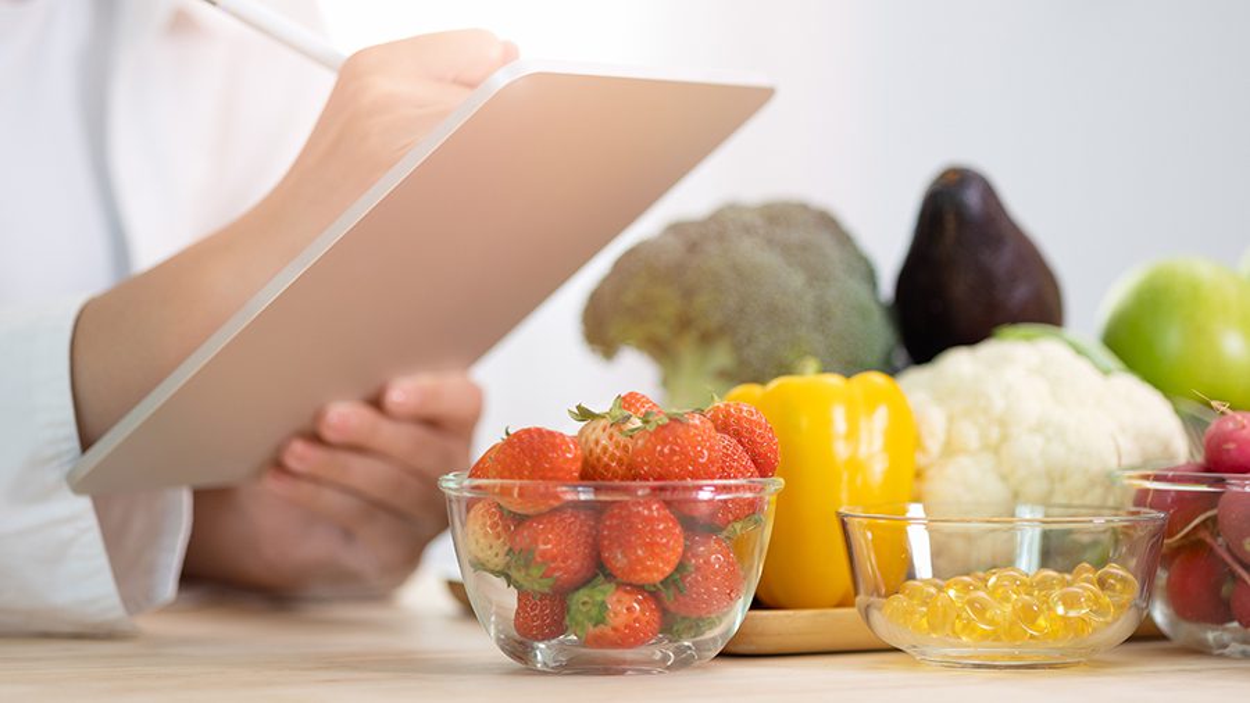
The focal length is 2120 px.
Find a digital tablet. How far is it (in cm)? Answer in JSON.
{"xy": [425, 261], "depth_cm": 77.4}
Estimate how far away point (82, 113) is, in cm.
98.4
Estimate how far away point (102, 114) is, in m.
0.991
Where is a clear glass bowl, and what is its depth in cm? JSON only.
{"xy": [589, 509], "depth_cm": 65.0}
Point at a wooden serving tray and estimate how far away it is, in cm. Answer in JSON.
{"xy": [824, 632], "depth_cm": 74.0}
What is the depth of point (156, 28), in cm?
99.2
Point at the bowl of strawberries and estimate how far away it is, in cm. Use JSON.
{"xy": [617, 535], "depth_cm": 64.7}
